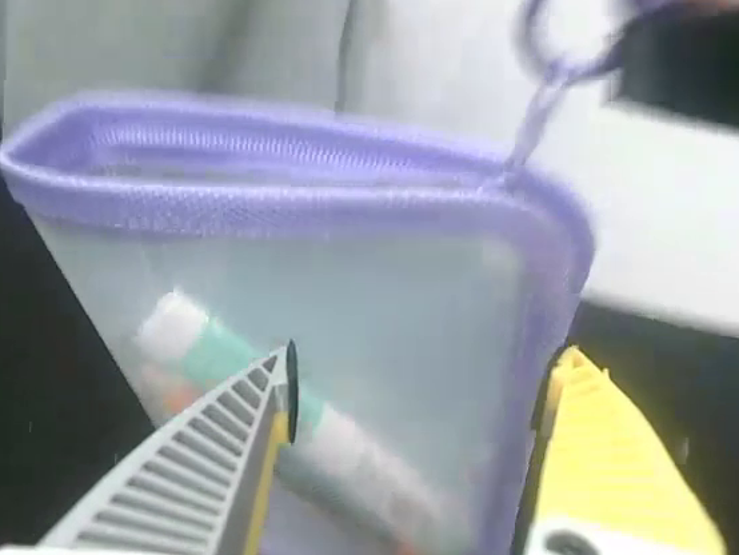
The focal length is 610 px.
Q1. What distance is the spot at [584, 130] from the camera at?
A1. The spot at [584, 130] sits about 898mm away.

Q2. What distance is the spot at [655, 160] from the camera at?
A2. The spot at [655, 160] sits about 836mm away.

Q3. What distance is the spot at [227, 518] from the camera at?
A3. The spot at [227, 518] sits about 86mm away.

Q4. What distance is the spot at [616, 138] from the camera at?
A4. The spot at [616, 138] sits about 867mm away.

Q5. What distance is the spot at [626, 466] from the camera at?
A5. The spot at [626, 466] sits about 90mm away.

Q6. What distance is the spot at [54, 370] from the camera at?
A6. The spot at [54, 370] sits about 320mm away.

